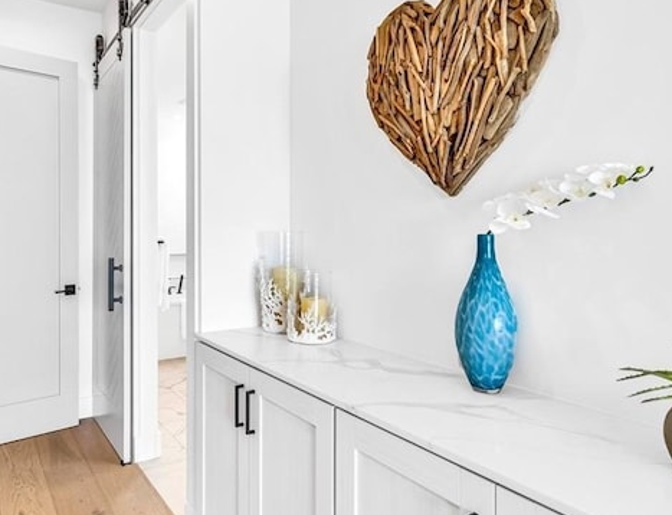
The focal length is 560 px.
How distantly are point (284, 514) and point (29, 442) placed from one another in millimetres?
2322

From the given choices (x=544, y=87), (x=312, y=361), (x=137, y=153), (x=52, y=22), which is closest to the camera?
(x=544, y=87)

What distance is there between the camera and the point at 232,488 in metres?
1.76

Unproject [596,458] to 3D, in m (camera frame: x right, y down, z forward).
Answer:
(0.43, 0.33, 0.90)

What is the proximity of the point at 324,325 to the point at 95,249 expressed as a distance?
2.18 meters

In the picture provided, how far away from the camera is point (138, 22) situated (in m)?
2.71

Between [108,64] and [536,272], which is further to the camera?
[108,64]

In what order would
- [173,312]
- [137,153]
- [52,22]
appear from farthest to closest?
[173,312] → [52,22] → [137,153]

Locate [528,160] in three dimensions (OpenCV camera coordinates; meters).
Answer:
(0.45, -0.23, 1.29)

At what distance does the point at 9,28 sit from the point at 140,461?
2.57 metres

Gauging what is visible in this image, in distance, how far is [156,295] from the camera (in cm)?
292

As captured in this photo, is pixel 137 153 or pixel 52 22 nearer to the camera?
pixel 137 153

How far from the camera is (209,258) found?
2026 mm

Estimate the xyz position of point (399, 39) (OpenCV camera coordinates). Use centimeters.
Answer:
(18, -62, 159)

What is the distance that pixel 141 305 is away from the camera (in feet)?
9.29

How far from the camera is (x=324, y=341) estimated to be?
6.04ft

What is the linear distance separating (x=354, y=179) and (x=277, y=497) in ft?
3.27

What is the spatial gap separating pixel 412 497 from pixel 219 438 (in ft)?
3.17

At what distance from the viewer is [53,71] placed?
10.6 ft

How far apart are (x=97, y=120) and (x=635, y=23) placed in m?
3.15

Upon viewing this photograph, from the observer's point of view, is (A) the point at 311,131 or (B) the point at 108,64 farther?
(B) the point at 108,64

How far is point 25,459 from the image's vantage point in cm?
291

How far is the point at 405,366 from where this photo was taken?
1.54m
